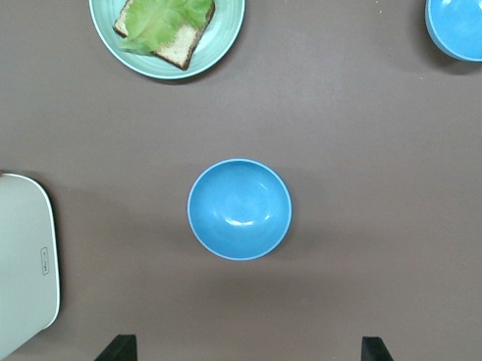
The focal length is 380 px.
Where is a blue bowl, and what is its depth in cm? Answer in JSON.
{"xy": [240, 210], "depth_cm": 53.8}
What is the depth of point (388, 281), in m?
0.563
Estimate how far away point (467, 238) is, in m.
0.552
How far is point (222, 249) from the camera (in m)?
0.511
